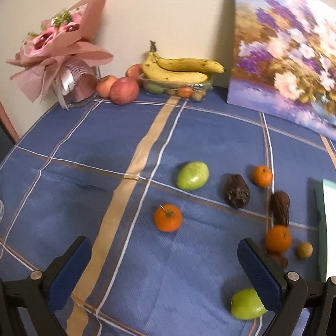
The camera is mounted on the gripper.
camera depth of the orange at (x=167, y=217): 8.3 in.
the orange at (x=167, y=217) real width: 1.4 in.
